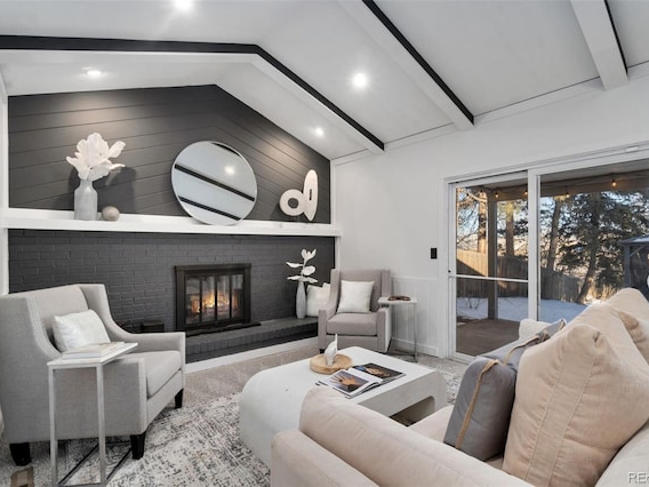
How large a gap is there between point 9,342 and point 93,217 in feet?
5.24

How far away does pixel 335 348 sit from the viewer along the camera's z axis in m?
2.32

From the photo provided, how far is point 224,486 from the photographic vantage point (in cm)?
187

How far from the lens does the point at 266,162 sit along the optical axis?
473cm

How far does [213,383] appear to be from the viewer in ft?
10.7

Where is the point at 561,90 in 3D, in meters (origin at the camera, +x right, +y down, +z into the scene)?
(1.93, -1.24, 2.97)

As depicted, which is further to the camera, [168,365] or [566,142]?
[566,142]

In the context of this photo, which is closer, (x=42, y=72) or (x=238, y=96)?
(x=42, y=72)

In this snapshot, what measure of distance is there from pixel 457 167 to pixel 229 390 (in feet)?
9.85

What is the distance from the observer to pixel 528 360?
974mm

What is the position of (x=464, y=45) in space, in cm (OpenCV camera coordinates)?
(109, -155, 287)

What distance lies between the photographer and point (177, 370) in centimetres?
263

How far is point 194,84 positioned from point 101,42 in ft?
4.66

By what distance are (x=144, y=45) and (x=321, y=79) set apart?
5.20 feet

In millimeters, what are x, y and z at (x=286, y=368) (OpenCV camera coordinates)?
(-238, 786, 2345)

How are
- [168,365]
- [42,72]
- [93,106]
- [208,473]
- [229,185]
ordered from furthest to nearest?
[229,185] > [93,106] > [42,72] > [168,365] > [208,473]

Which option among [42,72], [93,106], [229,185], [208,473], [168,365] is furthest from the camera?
[229,185]

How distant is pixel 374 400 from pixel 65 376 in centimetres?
165

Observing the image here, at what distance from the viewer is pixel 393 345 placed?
14.4 ft

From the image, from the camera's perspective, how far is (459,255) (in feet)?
12.8

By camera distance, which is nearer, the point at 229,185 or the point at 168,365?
the point at 168,365

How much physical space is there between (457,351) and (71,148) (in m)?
4.26

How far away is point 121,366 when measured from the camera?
2097 millimetres
